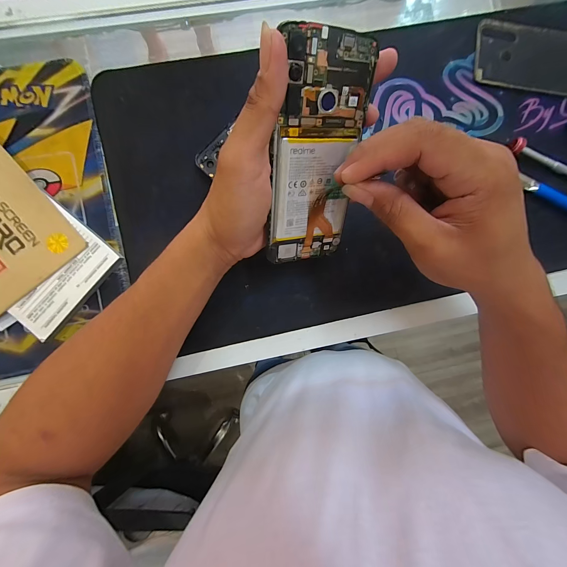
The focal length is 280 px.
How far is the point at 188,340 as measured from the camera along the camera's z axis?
0.262 metres

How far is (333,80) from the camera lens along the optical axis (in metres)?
0.174

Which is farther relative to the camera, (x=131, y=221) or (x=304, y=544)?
(x=131, y=221)

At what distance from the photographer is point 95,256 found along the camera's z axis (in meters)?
0.264

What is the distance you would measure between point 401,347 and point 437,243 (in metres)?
1.290

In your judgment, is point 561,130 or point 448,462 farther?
point 561,130

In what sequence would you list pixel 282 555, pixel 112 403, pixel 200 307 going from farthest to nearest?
pixel 200 307 → pixel 112 403 → pixel 282 555

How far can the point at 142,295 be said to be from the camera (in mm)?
205

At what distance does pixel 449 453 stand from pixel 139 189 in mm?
345

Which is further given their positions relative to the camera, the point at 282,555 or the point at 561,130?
the point at 561,130

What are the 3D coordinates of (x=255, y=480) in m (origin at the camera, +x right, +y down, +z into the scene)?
(-0.020, 0.139, 0.194)

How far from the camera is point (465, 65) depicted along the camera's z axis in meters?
0.309

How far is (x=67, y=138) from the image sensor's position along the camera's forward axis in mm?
272

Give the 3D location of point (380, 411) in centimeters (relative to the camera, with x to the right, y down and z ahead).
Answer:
(8.8, 11.6, 24.9)

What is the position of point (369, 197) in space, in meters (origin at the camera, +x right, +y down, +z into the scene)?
(0.057, -0.057, 0.182)

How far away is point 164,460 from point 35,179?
1036 mm

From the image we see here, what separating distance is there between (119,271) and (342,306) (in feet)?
0.753

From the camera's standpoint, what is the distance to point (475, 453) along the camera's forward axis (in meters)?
0.189

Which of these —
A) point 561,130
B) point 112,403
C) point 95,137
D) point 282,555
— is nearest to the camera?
point 282,555

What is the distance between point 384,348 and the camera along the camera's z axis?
1.365 m

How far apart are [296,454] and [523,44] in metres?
0.493

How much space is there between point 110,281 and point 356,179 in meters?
0.248

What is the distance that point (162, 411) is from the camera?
121.3cm
